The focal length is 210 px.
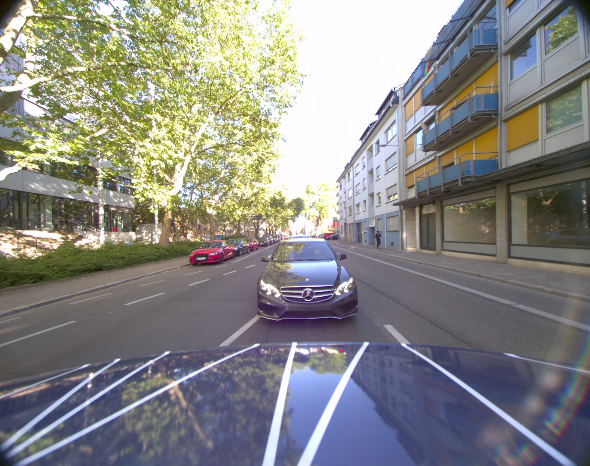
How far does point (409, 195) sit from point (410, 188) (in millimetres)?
675

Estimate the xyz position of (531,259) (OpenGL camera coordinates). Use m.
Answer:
(8.92, -1.00, -7.97)

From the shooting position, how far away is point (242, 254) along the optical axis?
17.6 m

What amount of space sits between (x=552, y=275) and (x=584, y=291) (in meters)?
2.19

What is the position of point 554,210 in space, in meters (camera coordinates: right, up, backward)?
(15.50, 1.32, -12.68)

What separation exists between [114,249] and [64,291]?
560 cm

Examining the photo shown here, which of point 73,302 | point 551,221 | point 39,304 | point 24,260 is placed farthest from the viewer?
point 551,221

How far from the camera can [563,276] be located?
6.96m

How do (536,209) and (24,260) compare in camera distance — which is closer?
(24,260)

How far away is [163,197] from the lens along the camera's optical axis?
42.8 ft

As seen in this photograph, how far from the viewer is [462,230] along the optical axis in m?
12.7

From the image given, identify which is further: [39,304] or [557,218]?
[557,218]

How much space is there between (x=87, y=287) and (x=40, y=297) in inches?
49.0

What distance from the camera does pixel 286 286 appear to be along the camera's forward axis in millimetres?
3586

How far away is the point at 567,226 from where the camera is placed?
1268cm

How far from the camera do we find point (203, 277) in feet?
30.0

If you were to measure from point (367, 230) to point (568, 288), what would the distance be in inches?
863

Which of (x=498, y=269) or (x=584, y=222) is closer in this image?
(x=498, y=269)

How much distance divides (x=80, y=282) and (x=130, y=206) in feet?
77.0

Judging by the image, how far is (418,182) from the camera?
601 inches

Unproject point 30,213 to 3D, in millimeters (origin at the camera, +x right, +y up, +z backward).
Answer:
(-21547, 1545, -17275)

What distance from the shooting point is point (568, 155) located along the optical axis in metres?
6.07

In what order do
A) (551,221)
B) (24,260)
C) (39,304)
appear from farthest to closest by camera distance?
(551,221), (24,260), (39,304)
